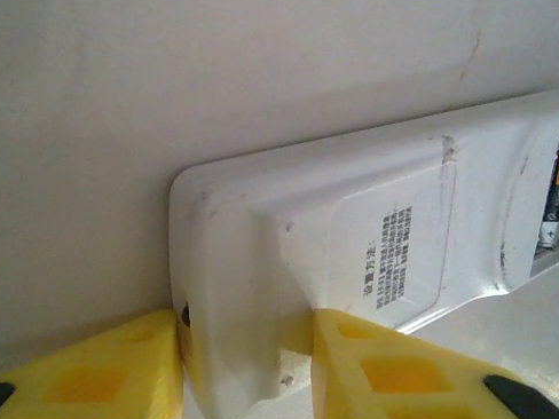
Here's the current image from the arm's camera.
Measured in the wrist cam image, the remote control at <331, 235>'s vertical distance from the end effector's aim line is 2.3 cm up.
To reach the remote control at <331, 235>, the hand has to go right.
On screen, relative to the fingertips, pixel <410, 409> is lower.
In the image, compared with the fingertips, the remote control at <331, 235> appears higher.
